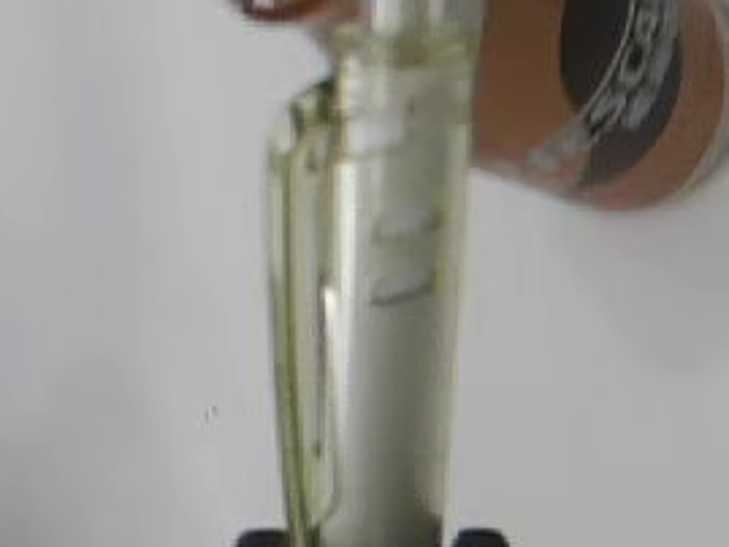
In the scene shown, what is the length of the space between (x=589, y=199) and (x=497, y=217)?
0.193 ft

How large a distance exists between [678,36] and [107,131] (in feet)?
0.755

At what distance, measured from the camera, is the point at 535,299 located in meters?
0.335

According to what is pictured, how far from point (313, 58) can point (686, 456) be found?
0.531 ft

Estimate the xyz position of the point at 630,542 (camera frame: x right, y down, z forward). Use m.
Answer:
(0.063, 0.064, 0.312)

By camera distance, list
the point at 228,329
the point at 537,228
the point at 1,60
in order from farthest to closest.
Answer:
1. the point at 1,60
2. the point at 228,329
3. the point at 537,228

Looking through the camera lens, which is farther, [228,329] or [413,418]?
[228,329]

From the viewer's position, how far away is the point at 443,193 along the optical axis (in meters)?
0.096

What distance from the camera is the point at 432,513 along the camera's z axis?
107mm

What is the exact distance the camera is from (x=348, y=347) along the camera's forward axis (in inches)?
3.88

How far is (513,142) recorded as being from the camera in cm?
25.1

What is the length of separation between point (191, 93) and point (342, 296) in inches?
13.12

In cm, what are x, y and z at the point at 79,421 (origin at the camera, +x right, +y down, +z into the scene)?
(-9.3, 4.8, 43.6)

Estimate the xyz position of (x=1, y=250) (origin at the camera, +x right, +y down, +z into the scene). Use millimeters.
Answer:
(-128, -8, 471)

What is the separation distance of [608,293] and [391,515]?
0.745ft

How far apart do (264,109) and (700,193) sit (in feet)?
0.470

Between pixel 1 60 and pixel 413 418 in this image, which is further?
pixel 1 60

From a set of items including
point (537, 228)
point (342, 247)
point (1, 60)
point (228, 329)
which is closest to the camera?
point (342, 247)

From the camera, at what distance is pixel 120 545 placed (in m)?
0.417

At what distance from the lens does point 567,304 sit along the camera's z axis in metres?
0.330

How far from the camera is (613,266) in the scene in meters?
0.323

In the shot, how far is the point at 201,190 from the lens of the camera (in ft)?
1.353

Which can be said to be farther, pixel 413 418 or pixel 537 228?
pixel 537 228
